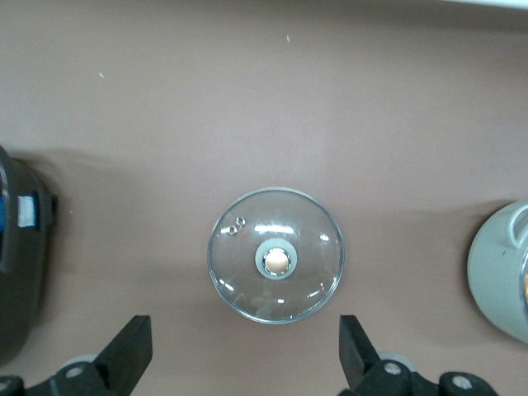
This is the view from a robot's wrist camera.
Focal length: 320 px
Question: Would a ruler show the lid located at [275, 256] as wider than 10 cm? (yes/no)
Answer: Yes

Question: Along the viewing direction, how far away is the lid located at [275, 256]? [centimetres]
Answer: Approximately 55.6 cm

